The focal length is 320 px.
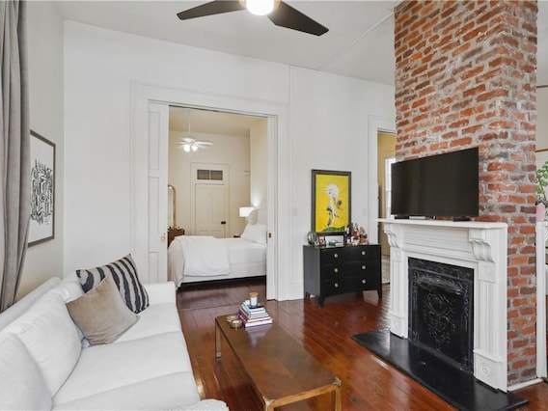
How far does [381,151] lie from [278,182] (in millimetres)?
4925

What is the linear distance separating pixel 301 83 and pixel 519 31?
276 centimetres

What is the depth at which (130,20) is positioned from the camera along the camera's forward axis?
11.5ft

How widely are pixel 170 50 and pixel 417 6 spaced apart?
2.82 m

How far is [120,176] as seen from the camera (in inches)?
147

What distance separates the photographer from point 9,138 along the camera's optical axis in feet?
6.24

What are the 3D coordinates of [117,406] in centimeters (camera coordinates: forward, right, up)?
(145, -71, -91)

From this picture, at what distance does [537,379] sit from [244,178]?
7.62 metres

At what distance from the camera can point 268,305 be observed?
4.33 metres

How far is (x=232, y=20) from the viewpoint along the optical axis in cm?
346

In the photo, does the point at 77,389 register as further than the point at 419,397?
No

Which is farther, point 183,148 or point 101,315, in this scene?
point 183,148

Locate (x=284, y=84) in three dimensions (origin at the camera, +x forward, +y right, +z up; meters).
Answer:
(4.54, 0.15, 1.74)

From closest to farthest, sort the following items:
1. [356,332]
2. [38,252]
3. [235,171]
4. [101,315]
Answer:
[101,315] < [38,252] < [356,332] < [235,171]

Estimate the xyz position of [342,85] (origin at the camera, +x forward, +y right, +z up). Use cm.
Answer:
(492, 108, 188)

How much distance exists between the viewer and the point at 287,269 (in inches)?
180

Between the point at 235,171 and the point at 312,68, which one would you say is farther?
the point at 235,171

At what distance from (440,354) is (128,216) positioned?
350cm

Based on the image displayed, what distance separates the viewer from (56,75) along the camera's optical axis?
327 cm

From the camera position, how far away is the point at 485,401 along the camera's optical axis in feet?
6.79

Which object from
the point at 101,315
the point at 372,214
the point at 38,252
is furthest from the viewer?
the point at 372,214

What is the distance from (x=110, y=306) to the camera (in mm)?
2248

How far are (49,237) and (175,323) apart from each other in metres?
1.56
